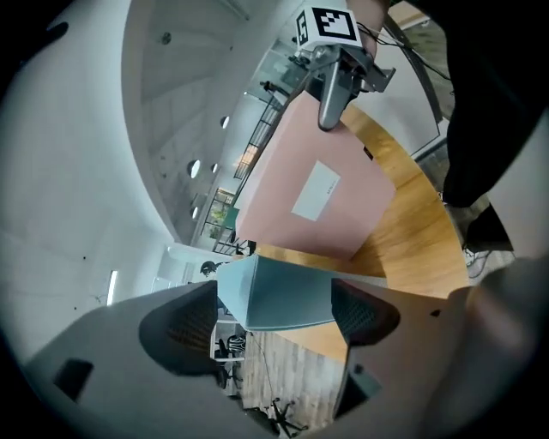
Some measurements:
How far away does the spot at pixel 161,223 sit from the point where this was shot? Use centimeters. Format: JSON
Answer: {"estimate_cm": 221.0}
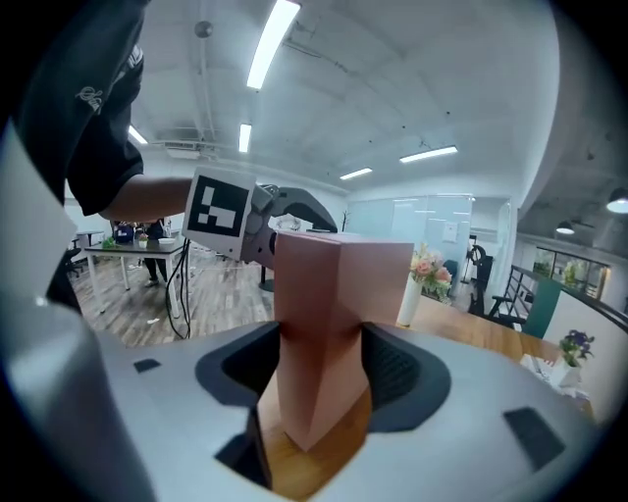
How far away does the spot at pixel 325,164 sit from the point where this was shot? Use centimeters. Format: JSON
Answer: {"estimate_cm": 502.6}
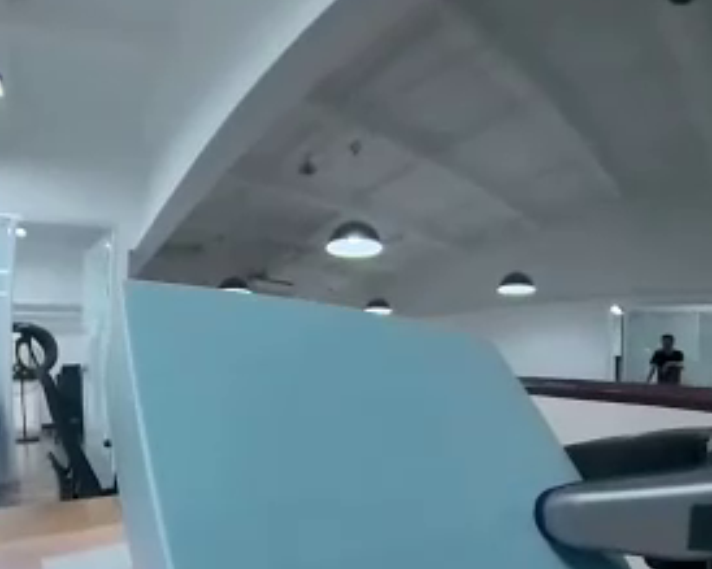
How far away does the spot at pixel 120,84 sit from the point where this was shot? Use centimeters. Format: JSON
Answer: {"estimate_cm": 307.0}
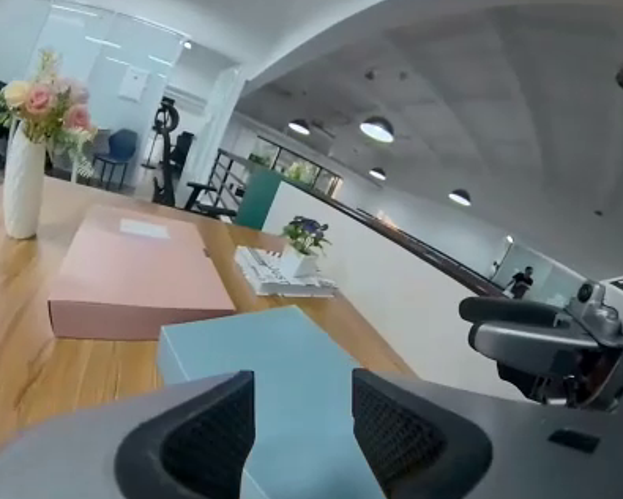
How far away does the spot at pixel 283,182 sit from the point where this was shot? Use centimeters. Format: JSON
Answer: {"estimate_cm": 125.3}
